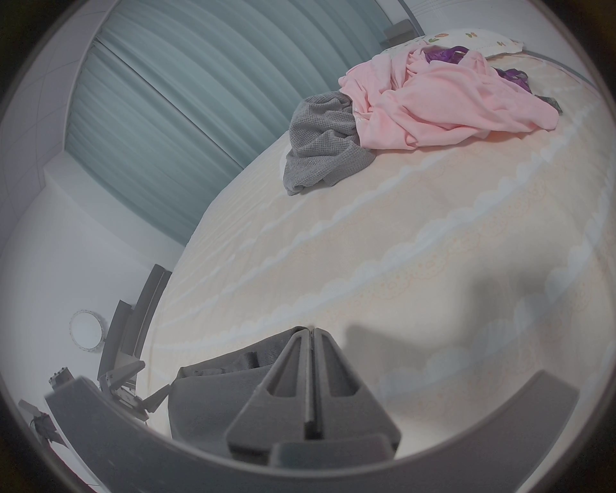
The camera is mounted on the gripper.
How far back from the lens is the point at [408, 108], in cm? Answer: 12.8
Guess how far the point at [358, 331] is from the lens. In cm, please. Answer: 10.1
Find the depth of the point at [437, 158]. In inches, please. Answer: 5.1
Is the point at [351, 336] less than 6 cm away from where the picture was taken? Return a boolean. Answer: false
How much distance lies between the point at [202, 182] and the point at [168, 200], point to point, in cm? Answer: 59.6
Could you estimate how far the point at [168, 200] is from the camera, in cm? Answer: 156.1
